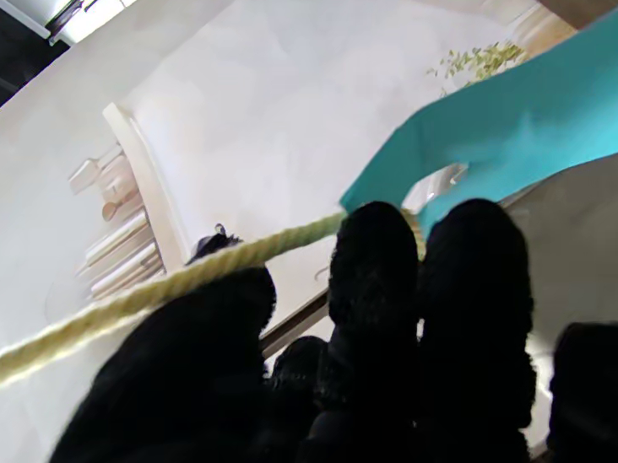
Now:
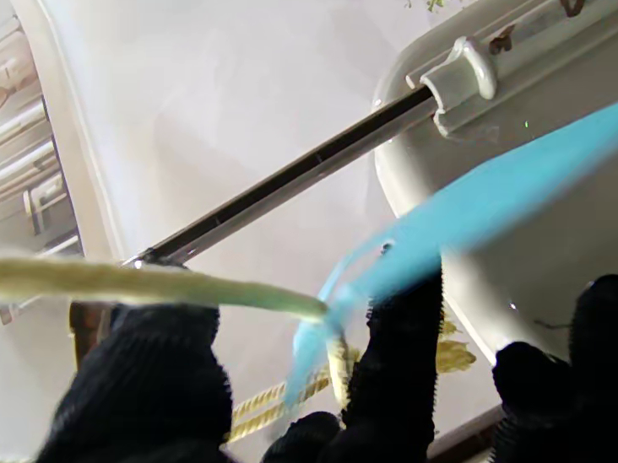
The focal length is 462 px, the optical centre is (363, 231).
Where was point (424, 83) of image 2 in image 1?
moved
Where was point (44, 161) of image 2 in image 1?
[149, 260]
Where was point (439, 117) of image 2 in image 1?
moved
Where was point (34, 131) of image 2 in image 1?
[139, 235]
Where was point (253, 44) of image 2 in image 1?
[314, 141]
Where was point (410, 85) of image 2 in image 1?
moved
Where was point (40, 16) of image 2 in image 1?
[139, 140]
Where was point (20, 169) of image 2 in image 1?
[130, 268]
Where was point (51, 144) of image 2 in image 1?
[153, 245]
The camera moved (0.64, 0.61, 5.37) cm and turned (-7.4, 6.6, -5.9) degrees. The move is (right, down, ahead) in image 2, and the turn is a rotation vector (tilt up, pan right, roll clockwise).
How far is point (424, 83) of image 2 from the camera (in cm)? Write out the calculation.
Match in image 1: it moved, so can't triangulate
Depth by eye ≈ 16.2 cm
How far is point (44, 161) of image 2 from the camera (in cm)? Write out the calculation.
Match in image 1: (149, 260)
Lens distortion: small
Corrected for the turn = (149, 260) rotated by (7.4, -6.6, 5.9) degrees = (81, 174)
Disparity in x = 81 - 44 = 37 px
Pixels from centre = 81 - 363 = -282 px
Depth = (focal length × move right - pixels from centre × move ahead) / disparity = (462 × 0.64 - (-282) × 5.37) / 37 = (295.68 - (-1514.34)) / 37 = 1810.02 / 37 = 48.9 cm
